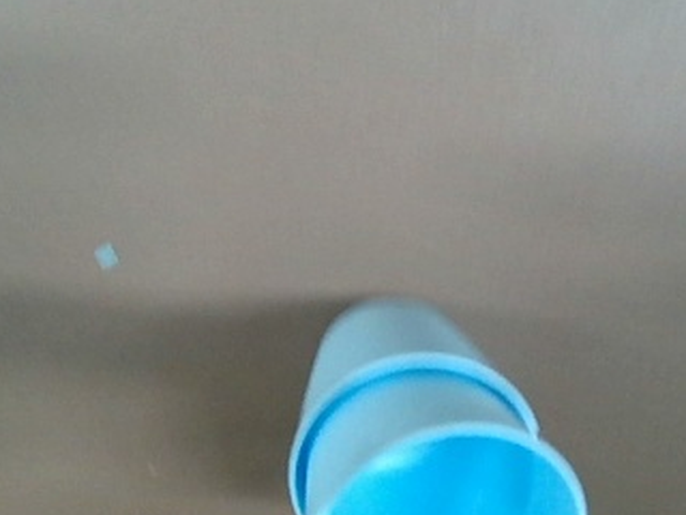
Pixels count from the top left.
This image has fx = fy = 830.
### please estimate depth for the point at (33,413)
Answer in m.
0.323

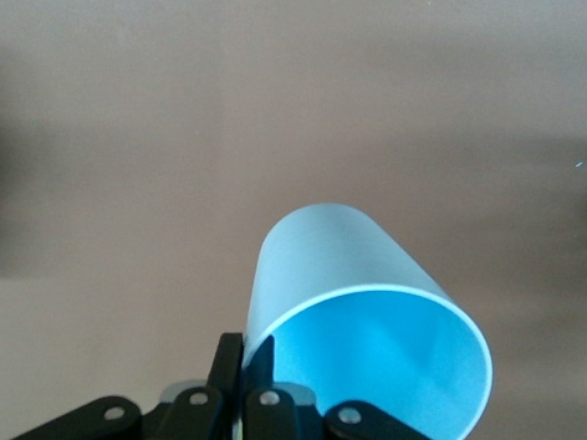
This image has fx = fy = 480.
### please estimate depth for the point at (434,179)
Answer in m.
0.531

